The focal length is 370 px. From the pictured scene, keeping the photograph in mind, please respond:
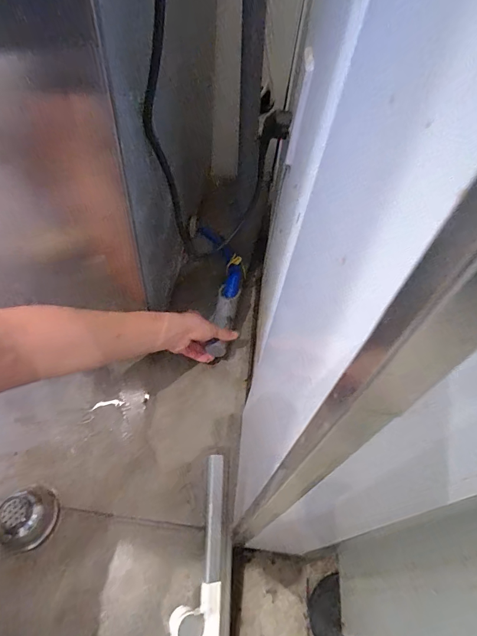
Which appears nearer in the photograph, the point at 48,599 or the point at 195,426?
the point at 48,599

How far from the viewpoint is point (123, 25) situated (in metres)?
0.479

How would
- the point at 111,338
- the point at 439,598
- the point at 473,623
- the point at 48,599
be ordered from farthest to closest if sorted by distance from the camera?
1. the point at 48,599
2. the point at 111,338
3. the point at 439,598
4. the point at 473,623

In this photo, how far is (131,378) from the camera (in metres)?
0.680

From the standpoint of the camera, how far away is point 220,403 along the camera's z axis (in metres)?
0.682

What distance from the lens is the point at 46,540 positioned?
1.742 feet

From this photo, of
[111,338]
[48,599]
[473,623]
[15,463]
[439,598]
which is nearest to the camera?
[473,623]

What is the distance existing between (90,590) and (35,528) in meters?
0.114

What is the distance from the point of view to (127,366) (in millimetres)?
684

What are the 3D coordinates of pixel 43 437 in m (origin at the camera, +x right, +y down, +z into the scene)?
(-0.331, 0.202, 0.616)

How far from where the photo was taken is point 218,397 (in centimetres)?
68.9

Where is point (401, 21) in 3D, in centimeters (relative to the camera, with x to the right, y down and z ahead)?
(38.0, -69.8, 87.7)

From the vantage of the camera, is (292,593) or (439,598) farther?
(292,593)

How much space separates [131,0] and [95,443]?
0.646 metres

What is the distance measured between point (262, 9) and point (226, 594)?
770 millimetres

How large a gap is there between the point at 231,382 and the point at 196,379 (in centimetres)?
6.5

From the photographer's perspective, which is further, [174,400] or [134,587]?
[174,400]

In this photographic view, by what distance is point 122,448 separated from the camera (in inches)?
24.38

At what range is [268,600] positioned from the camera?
0.530 meters

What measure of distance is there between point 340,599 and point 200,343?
16.73 inches

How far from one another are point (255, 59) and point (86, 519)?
28.85 inches

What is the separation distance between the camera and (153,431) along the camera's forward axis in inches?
25.25

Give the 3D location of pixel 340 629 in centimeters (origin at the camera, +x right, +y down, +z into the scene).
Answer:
(13.6, 42.1, 51.3)
